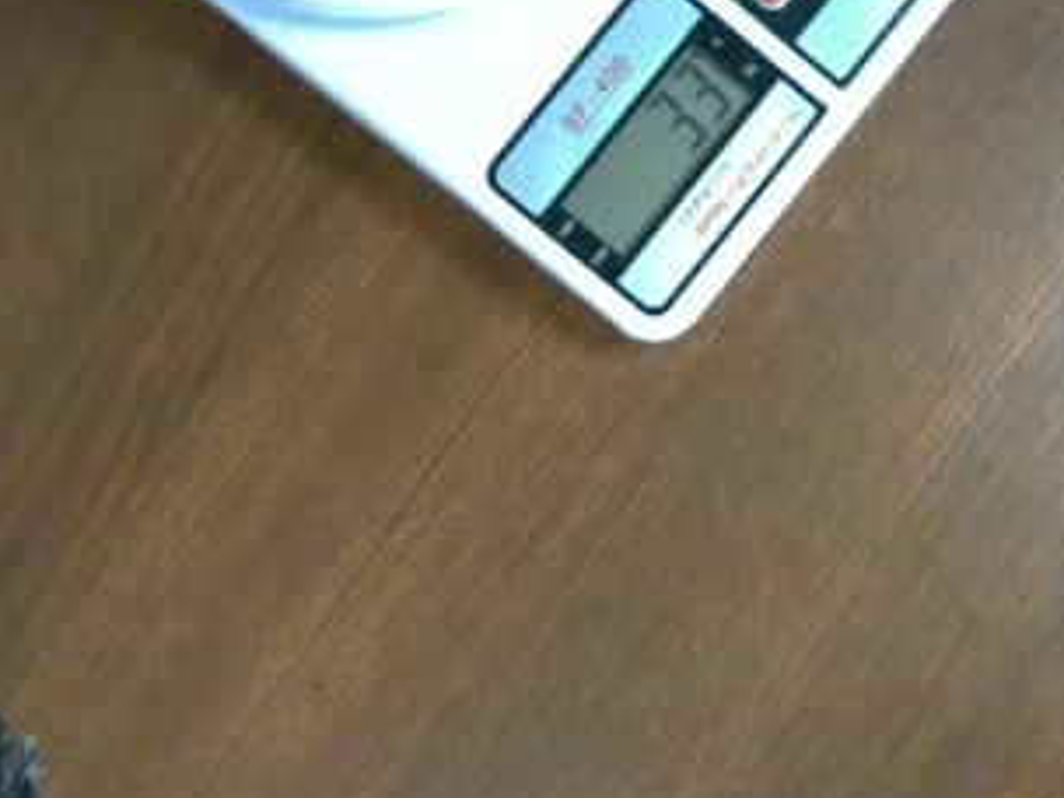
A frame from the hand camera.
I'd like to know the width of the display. 2.1cm.
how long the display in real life 5.1cm.
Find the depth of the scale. 27.8cm.
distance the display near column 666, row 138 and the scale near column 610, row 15 3.3cm.
